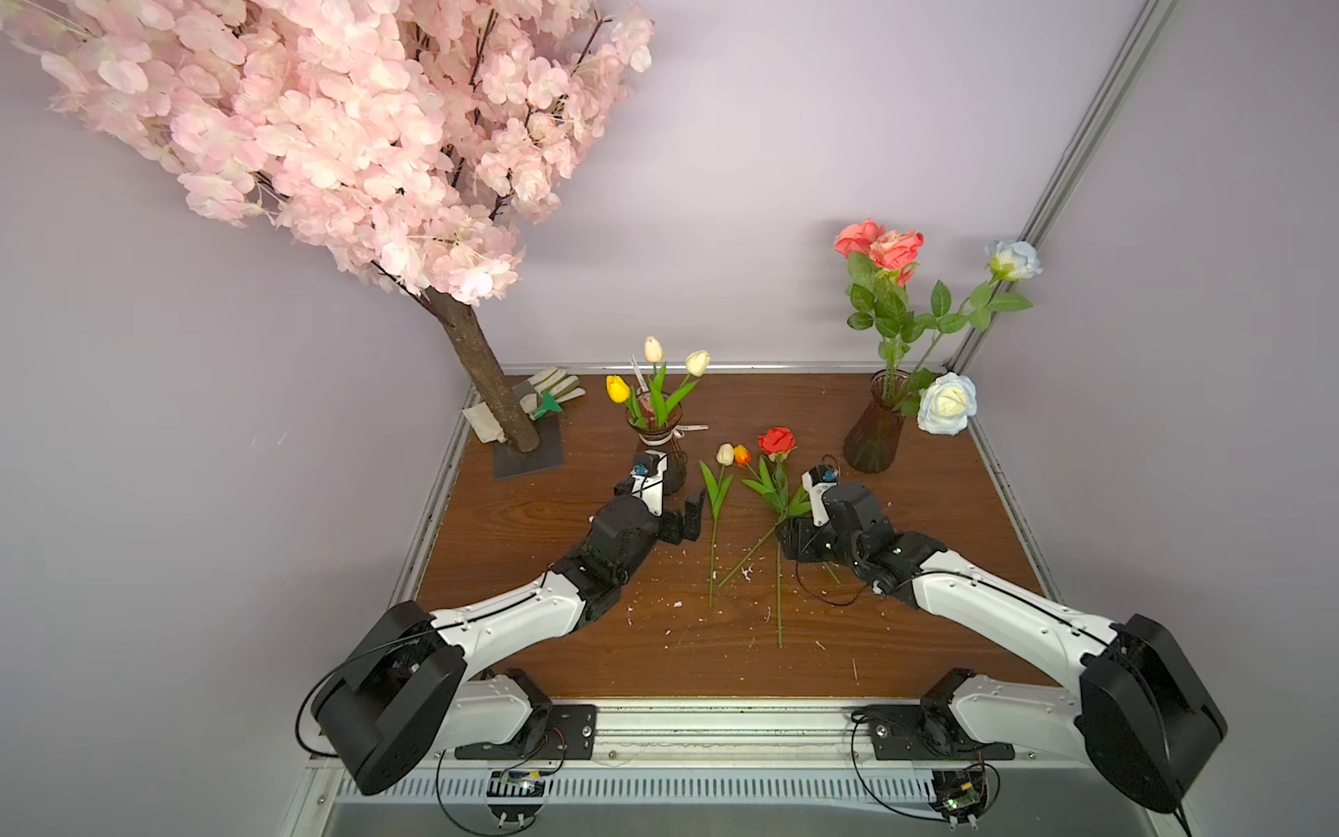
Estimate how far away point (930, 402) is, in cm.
71.6
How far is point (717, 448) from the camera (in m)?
1.060
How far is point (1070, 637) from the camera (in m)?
0.455
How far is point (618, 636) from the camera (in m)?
0.849
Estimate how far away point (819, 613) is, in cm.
86.4
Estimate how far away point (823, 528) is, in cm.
75.8
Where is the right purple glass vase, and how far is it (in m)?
(871, 442), 0.978 m
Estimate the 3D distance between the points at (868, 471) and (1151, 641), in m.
0.614
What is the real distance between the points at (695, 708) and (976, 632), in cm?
44.0
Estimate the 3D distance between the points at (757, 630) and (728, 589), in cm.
8.3
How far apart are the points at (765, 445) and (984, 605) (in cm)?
55.2
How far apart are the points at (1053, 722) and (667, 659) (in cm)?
51.9
